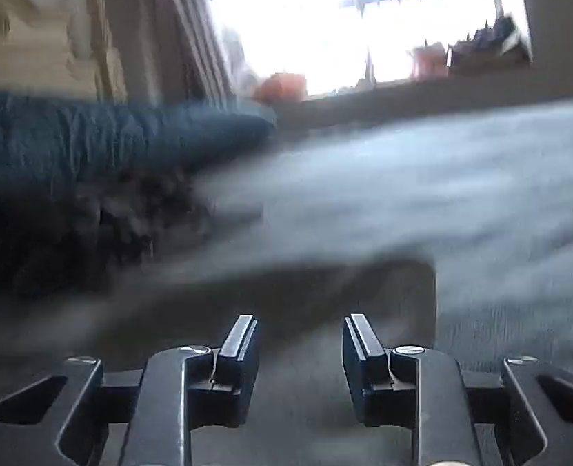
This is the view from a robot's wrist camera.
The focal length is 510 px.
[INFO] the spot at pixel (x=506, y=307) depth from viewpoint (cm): 32.2
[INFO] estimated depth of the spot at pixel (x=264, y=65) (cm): 248.9
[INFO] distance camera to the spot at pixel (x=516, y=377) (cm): 8.0
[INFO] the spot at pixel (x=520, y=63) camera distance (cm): 195.8
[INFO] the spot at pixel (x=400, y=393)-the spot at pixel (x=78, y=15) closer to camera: spot at pixel (x=400, y=393)
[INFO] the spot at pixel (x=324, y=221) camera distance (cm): 62.0
